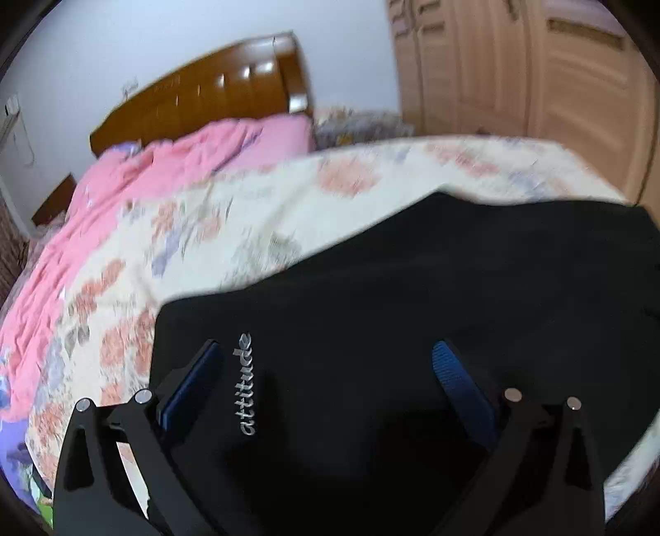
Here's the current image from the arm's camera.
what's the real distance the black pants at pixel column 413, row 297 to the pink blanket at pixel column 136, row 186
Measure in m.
1.068
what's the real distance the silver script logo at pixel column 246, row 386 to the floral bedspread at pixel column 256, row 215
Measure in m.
0.217
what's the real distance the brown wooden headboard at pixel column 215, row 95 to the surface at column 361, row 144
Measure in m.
0.929
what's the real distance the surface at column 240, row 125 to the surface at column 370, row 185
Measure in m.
1.069
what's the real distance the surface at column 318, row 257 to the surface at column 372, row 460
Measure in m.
0.143
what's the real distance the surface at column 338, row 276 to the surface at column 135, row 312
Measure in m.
0.234
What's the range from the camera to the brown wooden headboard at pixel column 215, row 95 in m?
1.136
